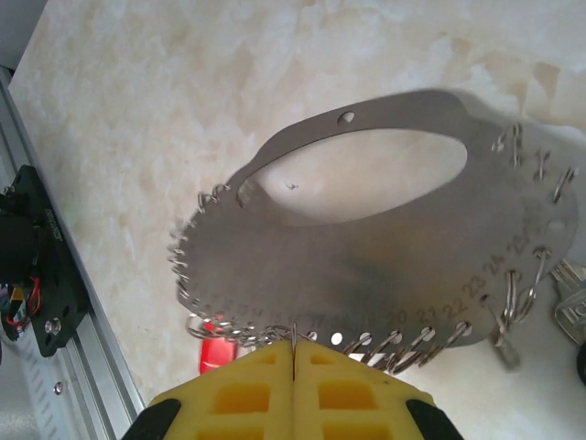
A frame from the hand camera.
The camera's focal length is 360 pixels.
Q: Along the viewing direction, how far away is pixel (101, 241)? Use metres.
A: 0.291 metres.
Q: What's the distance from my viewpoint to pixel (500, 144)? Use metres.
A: 0.141 metres.
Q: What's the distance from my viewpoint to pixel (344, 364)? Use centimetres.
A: 7.7 centimetres.
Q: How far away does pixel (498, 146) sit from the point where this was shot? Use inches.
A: 5.6 inches.
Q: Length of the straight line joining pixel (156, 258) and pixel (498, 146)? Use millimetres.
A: 215 millimetres.
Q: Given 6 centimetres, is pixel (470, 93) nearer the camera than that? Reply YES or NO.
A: NO.
